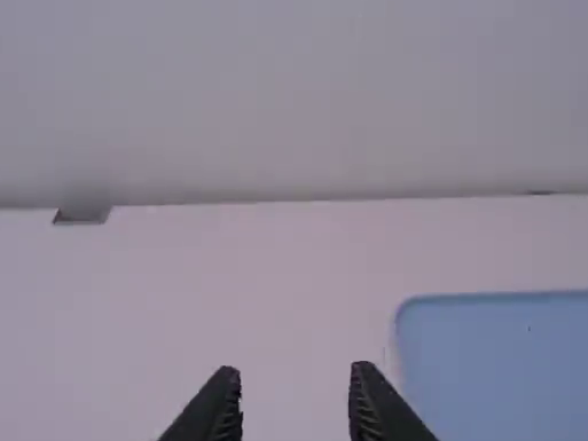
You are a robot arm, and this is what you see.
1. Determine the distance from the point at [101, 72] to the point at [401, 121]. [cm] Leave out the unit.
33.2
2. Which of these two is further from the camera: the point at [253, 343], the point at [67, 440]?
point at [253, 343]
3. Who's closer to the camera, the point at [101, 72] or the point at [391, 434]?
point at [391, 434]
